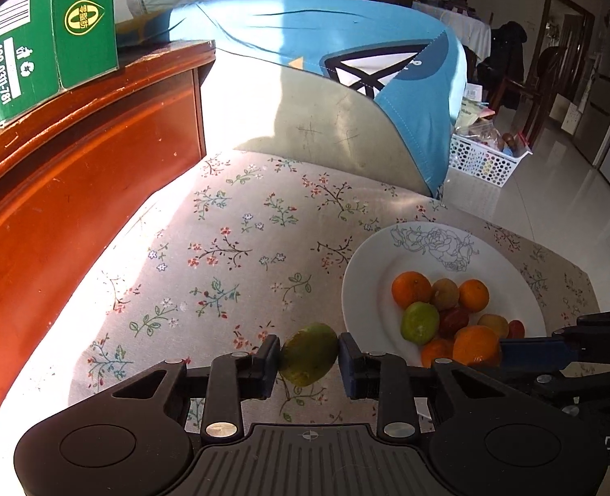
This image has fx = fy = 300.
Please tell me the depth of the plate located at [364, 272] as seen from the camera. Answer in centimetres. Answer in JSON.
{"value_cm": 25}
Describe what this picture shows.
A black gripper holds a small greenish round fruit above a floral-print cloth, next to a white plate of assorted fruit, with wooden furniture, a blue covering and a white basket around it.
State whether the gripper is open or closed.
The gripper is closed around a small greenish round object.
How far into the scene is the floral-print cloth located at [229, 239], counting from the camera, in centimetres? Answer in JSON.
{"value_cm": 28}
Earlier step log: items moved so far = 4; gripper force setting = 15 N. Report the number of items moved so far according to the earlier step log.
The log says 4 items were moved so far.
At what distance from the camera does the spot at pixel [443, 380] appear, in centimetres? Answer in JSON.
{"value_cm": 8}
